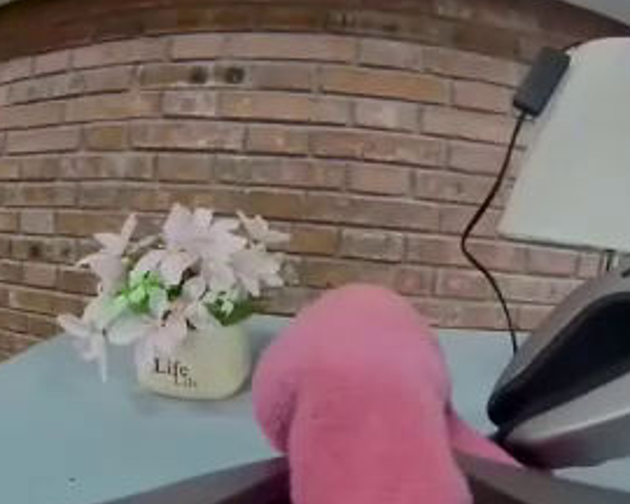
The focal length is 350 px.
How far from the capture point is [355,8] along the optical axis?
0.574m

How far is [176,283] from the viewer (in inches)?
11.14

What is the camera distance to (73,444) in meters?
0.243

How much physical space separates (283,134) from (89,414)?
509 millimetres

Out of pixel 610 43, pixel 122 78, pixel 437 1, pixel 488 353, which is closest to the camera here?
pixel 610 43

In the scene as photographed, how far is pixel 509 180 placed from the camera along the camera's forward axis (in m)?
0.582

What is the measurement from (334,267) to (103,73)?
602 millimetres

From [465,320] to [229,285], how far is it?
1.576 ft

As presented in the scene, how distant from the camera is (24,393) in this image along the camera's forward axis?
30.2 cm

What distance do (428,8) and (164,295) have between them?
2.134 feet

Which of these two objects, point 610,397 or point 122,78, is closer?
point 610,397

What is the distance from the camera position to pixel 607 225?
18.4 cm

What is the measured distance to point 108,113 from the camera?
0.630 meters

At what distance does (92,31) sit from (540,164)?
2.744 feet

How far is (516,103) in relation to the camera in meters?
0.244

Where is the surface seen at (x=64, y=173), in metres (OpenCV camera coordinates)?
(-0.519, -0.168, 0.649)

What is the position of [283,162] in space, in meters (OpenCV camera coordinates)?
(-0.056, -0.159, 0.615)

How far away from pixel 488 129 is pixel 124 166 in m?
0.682

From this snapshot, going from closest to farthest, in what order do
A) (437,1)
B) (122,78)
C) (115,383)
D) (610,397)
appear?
(610,397) → (115,383) → (437,1) → (122,78)

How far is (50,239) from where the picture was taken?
0.666 meters

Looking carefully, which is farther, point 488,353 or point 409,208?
point 409,208

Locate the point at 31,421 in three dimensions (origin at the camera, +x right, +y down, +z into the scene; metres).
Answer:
(-0.268, 0.151, 0.260)

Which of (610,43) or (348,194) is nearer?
(610,43)
